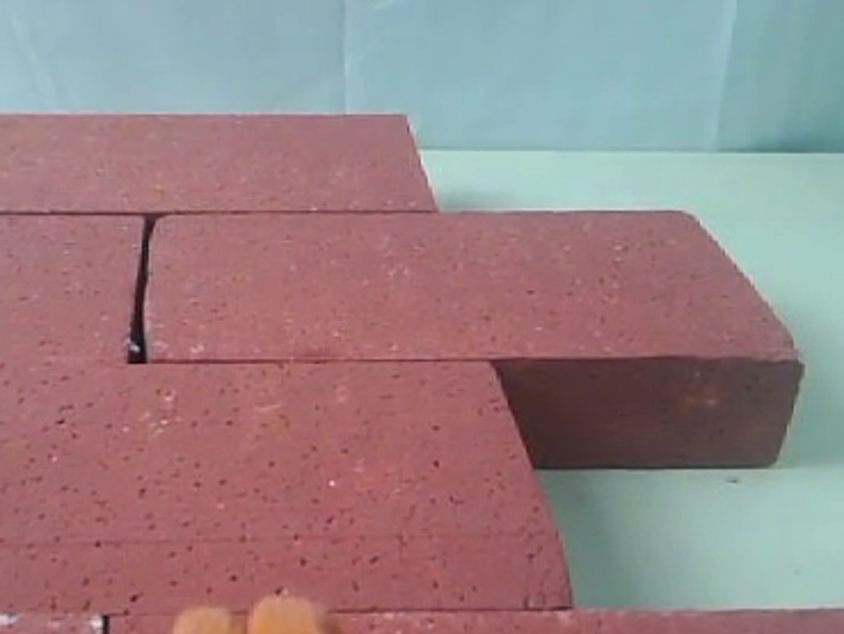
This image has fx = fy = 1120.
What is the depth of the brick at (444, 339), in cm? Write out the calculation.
Physical size ≈ 22.9 cm
Edges: (149, 339), (790, 339)
Apparent size = 790 - 149 = 641 px
Depth = focal length · physical size / apparent size = 1120 · 22.9 / 641 = 40.0 cm
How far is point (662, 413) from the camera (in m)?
0.41
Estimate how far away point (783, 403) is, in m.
0.41
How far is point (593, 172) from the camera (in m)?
0.65
